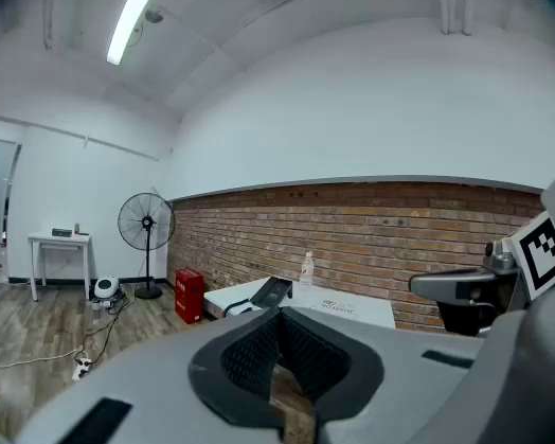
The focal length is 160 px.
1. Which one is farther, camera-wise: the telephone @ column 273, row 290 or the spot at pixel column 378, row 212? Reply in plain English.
As for the telephone @ column 273, row 290 and the spot at pixel column 378, row 212, the farther away is the spot at pixel column 378, row 212.
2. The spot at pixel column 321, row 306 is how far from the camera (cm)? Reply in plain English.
The depth of the spot at pixel column 321, row 306 is 61.0 centimetres.
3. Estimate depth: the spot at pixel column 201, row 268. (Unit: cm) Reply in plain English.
The depth of the spot at pixel column 201, row 268 is 176.7 centimetres.
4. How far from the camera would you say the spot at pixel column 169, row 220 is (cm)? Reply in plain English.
The spot at pixel column 169, row 220 is at a depth of 248.5 centimetres.
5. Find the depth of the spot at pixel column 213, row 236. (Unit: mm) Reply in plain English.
From the viewpoint of this photo, the spot at pixel column 213, row 236 is 1689 millimetres away.
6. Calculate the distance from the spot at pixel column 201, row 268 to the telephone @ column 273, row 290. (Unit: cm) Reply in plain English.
The estimated distance from the telephone @ column 273, row 290 to the spot at pixel column 201, row 268 is 142.3 centimetres.
